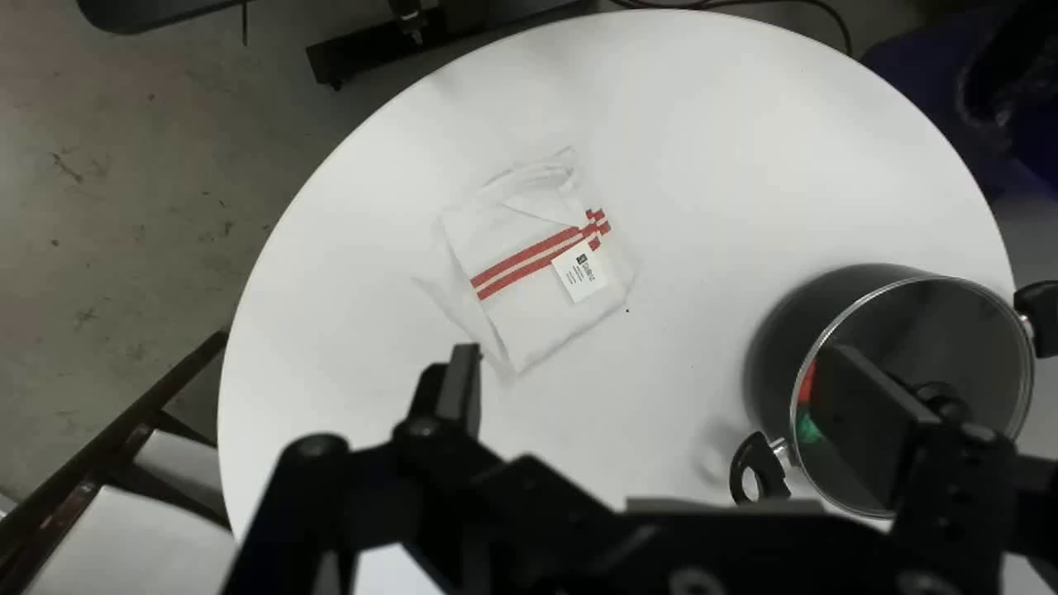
Jaw opening for the white label at [579, 263] (cm)? Format: JSON
Answer:
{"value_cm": 4.6}
